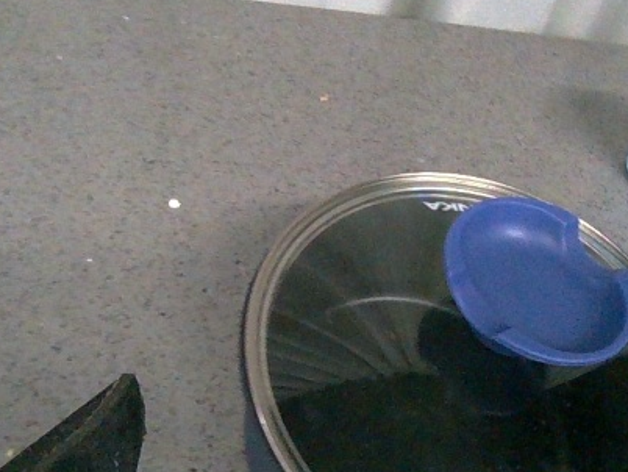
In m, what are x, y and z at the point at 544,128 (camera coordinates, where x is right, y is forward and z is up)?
(0.172, 0.463, 0.079)

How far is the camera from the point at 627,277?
19.1 cm

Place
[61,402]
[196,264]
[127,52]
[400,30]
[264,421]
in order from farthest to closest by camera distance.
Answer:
[400,30] → [127,52] → [196,264] → [61,402] → [264,421]

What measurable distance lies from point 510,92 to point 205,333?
31.7cm

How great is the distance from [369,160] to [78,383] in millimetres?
225

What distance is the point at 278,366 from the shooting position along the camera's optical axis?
20.8cm

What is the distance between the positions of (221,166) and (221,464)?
0.19m

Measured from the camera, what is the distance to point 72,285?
31.5 cm

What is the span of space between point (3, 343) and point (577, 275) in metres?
0.25

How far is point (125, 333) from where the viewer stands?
30.1cm

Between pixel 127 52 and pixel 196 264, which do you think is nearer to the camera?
pixel 196 264

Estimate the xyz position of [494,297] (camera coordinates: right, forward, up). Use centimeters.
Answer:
(5.4, 18.5, -1.9)

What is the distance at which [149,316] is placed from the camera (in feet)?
1.01

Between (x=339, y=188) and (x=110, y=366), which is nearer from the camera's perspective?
(x=110, y=366)

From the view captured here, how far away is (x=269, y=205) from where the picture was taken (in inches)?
14.59

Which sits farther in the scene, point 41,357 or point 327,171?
point 327,171

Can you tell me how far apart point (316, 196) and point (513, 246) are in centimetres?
19.6

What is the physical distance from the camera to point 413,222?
0.26m

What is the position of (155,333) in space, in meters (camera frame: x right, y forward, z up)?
(-0.077, 0.303, -0.048)

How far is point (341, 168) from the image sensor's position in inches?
15.79

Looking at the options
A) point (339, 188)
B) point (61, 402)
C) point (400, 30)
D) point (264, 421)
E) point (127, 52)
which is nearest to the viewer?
point (264, 421)

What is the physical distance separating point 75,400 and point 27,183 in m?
0.14

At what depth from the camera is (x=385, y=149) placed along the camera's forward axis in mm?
420
